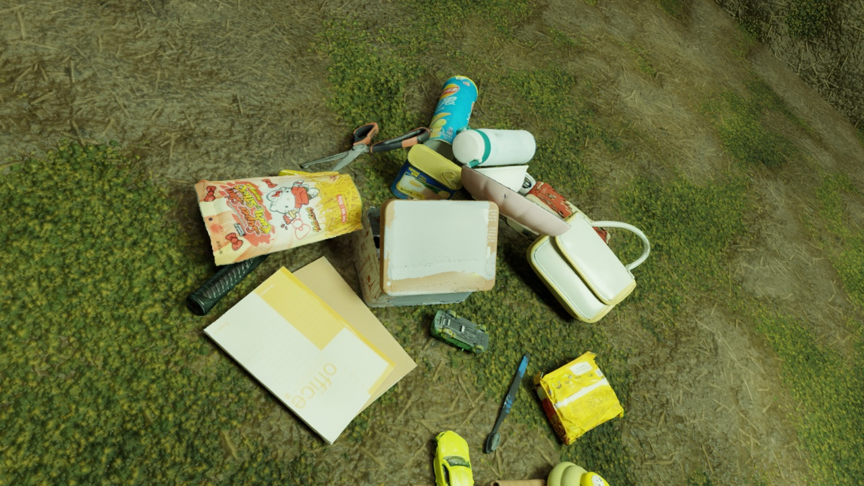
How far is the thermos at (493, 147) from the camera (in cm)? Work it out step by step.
Edges: (451, 148), (535, 146)
Real size across the line of sight ≈ 15.2 cm
Size in pixels = √((535 - 451)² + (148 - 146)²) = 84 px
Focal length ≈ 620 px
Depth = focal length · real size / size in pixels = 620 · 15.2 / 84 = 112.2 cm
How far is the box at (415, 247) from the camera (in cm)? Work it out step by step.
Edges: (353, 253), (497, 253)
Real size across the line of sight ≈ 20.5 cm
Size in pixels = 497 - 353 = 144 px
Depth = focal length · real size / size in pixels = 620 · 20.5 / 144 = 88.3 cm
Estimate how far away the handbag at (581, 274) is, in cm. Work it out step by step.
Edges: (555, 297), (638, 228)
Real size across the line of sight ≈ 17.8 cm
Size in pixels = √((638 - 555)² + (297 - 228)²) = 108 px
Depth = focal length · real size / size in pixels = 620 · 17.8 / 108 = 102.2 cm
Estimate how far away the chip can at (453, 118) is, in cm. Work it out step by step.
Edges: (465, 77), (439, 153)
Real size across the line of sight ≈ 15.1 cm
Size in pixels = √((465 - 439)² + (153 - 77)²) = 80 px
Depth = focal length · real size / size in pixels = 620 · 15.1 / 80 = 117.0 cm
